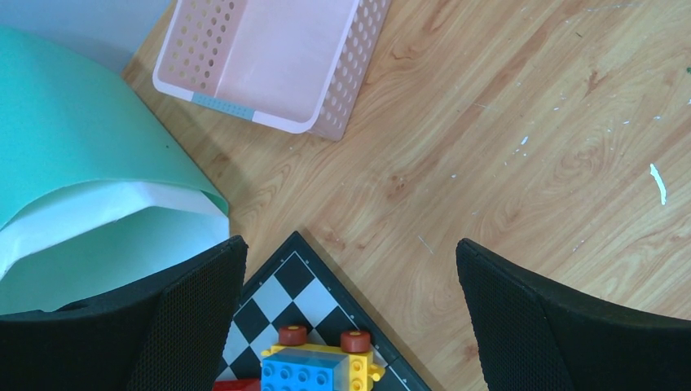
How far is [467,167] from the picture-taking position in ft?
1.098

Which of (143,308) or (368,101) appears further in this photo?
(368,101)

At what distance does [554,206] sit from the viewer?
306mm

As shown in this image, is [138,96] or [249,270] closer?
[249,270]

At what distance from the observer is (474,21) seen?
0.347 m

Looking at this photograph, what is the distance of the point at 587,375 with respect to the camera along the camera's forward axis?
6.6 cm

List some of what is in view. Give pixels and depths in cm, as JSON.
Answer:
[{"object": "checkered mat", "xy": [284, 280], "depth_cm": 36.5}]

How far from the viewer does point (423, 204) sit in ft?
1.132

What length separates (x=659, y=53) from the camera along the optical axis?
29.1 centimetres

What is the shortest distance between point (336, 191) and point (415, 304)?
0.140 metres

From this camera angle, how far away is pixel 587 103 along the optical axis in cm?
30.5

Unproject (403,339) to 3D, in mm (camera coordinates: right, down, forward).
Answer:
(50, 135, 338)

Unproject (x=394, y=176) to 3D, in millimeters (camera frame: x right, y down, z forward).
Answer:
(44, -23, 358)

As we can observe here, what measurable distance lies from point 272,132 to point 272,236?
0.401 feet

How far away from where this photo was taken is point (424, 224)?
34.3 centimetres

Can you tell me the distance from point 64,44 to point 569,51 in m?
0.584

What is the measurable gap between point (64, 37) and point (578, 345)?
60.1cm

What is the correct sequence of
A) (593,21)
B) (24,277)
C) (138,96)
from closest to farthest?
(593,21) → (24,277) → (138,96)
